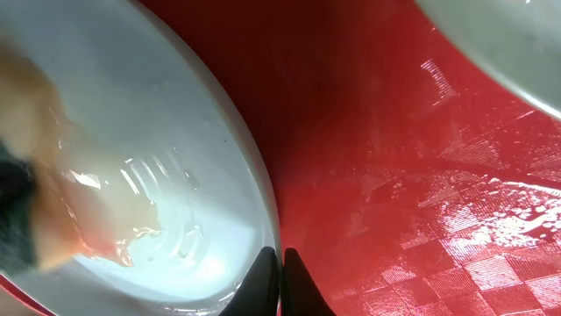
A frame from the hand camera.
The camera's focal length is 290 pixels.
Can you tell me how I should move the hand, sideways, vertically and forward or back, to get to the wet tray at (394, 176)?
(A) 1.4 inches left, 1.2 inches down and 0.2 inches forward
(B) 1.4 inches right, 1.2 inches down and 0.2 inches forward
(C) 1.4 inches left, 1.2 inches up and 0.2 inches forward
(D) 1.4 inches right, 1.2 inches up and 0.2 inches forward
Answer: D
